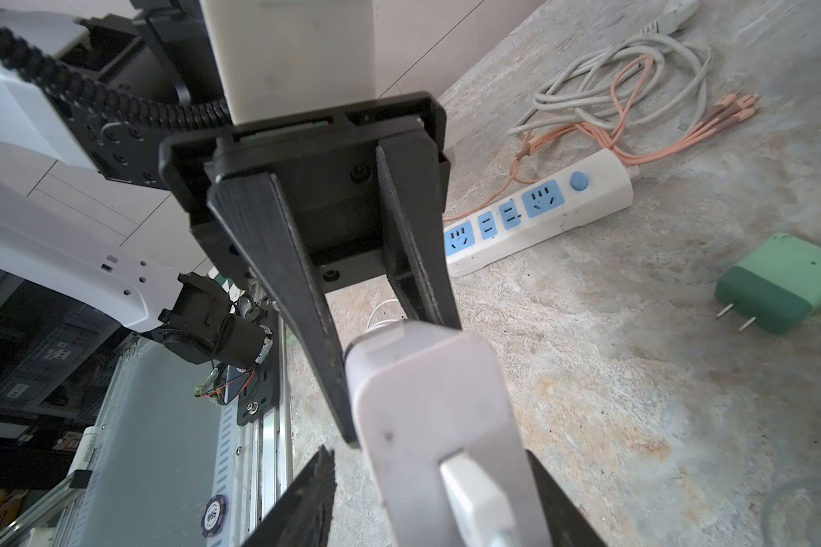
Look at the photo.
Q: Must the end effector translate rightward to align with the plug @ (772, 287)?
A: Yes
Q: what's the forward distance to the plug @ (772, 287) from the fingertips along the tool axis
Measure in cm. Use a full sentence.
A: Moving straight along its axis, the tool tip reaches the level of the plug @ (772, 287) after 10.6 centimeters.
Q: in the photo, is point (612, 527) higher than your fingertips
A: No.
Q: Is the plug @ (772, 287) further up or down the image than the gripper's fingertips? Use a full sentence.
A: In the image, the plug @ (772, 287) appears further up.
